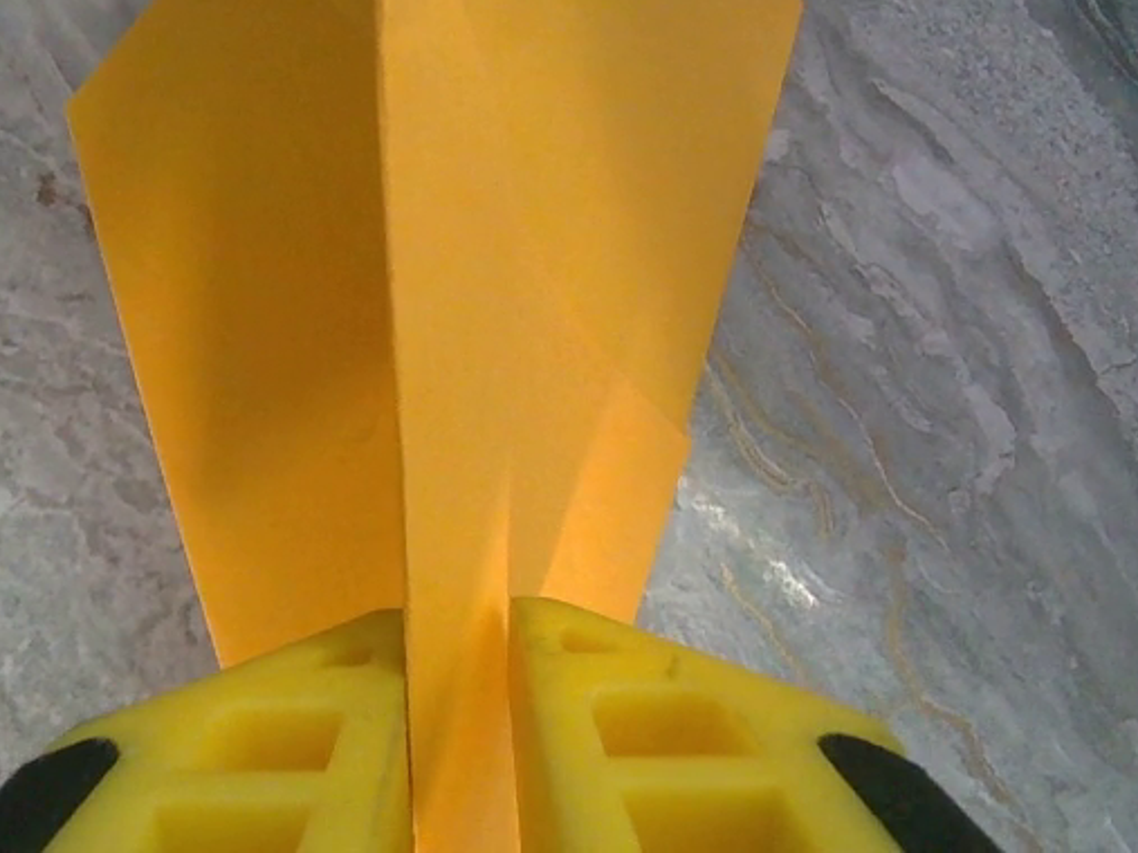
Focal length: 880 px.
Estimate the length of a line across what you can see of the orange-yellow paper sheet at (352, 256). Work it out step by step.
Actual size ≈ 9.3 cm
Endpoints: (86, 188), (705, 347)
Apparent size = √((705 − 86)² + (347 − 188)²) = 639 px
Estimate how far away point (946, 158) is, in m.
0.170
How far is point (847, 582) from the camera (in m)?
0.130
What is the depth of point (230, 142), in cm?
11.4
